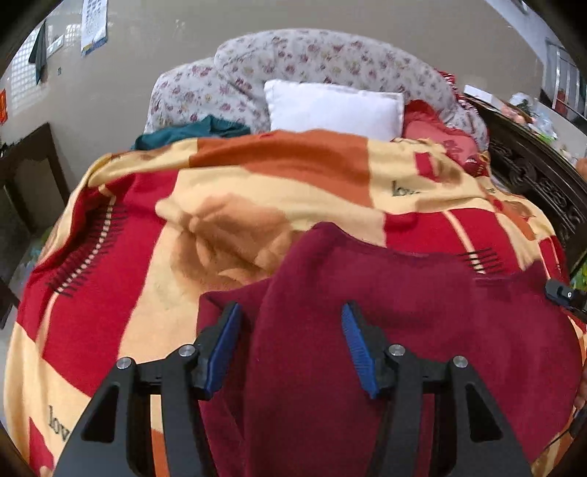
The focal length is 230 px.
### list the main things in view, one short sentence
There's a dark red fabric item, a patterned blanket on a bed, a white pillow, floral bedding, a teal cloth, dark furniture and black grippers with blue tips.

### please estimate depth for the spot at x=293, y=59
roughly 49.2 centimeters

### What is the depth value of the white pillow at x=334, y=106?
roughly 49.9 centimeters

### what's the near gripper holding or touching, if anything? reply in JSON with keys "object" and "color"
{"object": "soft fabric item", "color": "dark red"}

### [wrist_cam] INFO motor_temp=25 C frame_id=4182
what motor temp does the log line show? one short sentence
The motor temp is 25 C.

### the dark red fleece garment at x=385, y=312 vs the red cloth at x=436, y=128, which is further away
the red cloth

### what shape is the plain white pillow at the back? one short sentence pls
It looks roughly rectangular.

